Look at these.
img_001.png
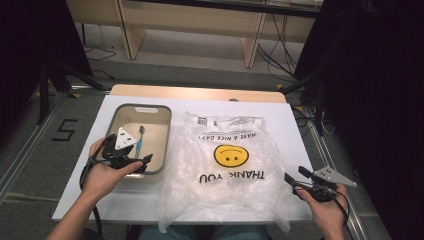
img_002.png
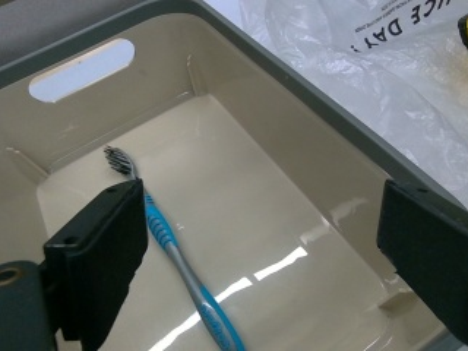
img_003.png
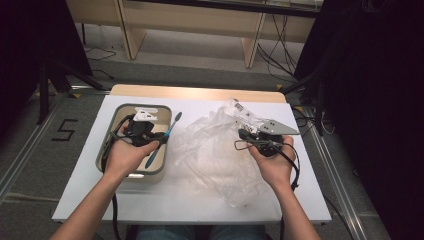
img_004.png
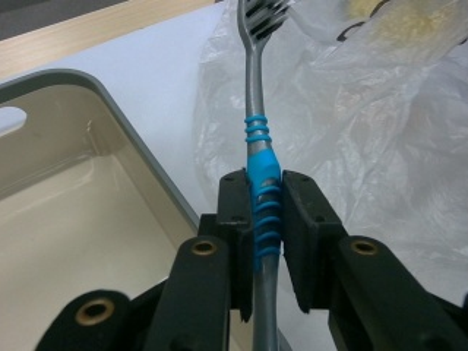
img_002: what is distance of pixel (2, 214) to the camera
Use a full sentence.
From where the picture was taken, pixel (2, 214) is about 0.205 m away.

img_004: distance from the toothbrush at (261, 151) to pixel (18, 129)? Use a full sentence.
distance from the toothbrush at (261, 151) to pixel (18, 129) is roughly 0.233 m

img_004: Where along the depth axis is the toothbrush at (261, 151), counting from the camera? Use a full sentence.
Relative to the camera, the toothbrush at (261, 151) sits at a depth of 0.092 m.

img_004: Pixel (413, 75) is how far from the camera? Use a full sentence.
The depth of pixel (413, 75) is 0.161 m.

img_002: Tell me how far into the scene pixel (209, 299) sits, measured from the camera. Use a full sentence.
The camera's distance to pixel (209, 299) comes out to 0.190 m.

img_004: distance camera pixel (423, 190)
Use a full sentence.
As far as I can tell, pixel (423, 190) is 0.299 m from the camera.

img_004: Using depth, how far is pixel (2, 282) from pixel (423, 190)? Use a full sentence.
The distance of pixel (2, 282) from pixel (423, 190) is about 0.362 m.

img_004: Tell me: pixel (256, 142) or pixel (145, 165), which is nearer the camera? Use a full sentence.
Weighing pixel (256, 142) against pixel (145, 165) for camera distance, the nearer is pixel (256, 142).

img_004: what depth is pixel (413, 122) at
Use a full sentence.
The distance from the camera to pixel (413, 122) is 0.343 m.

